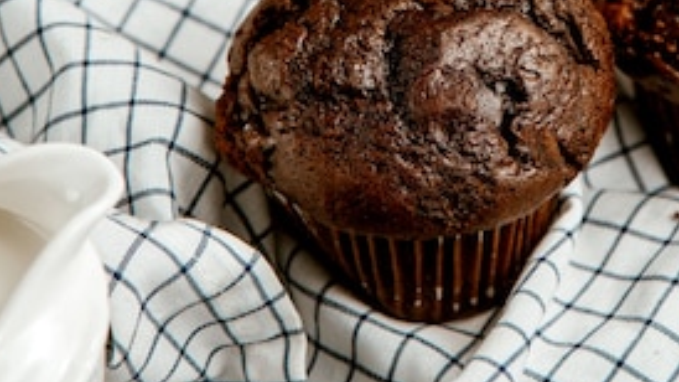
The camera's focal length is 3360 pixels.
Is the brown paper cupcake liner at (432, 264) less than 50cm out from the lens? Answer yes or no. No.
is the spot at (241, 266) closer than 55cm to the camera
Answer yes or no. No.
Need depth of the spot at (78, 378) from the camera. Answer in centimetres. Just the number. 64.4
Estimate the camera's range to the spot at (298, 65). Answer in centimetres. Just the number. 70.3
What's the camera's distance to the spot at (33, 308) (centimetres)? Just the number. 63.9
What's the straight distance from the brown paper cupcake liner at (432, 264) over to the spot at (78, 378) (centimetres)? Just the number. 9.5
I need the actual distance from the spot at (241, 266) to the spot at (33, 308), not the on-screen one. Answer in centimetres. Just the number. 7.3
